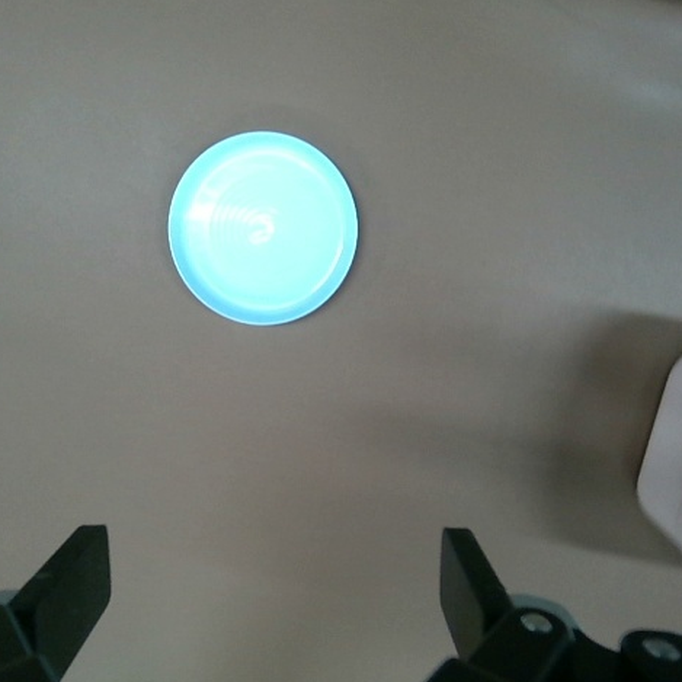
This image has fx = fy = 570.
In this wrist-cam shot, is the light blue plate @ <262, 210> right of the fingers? nope
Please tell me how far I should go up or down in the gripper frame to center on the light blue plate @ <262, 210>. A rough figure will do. Move 16 centimetres up.
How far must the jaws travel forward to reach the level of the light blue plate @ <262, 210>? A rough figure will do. 41 centimetres or so.
